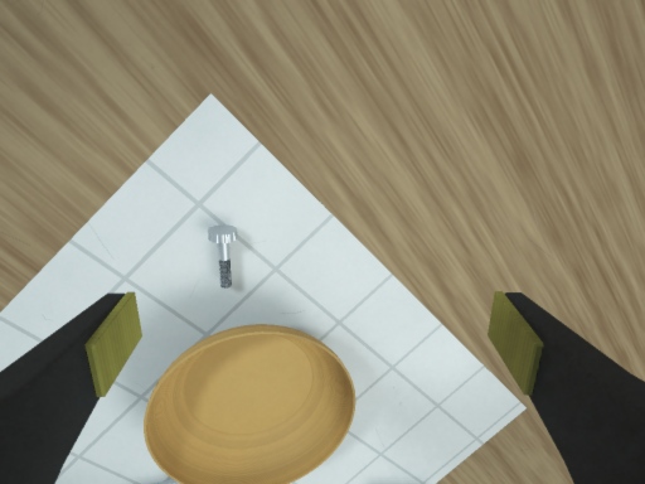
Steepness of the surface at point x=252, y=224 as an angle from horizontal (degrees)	0 deg
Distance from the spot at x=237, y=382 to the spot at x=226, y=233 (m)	0.095m
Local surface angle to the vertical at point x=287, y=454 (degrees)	34 deg
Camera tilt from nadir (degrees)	27 deg
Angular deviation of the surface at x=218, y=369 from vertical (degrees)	90 deg
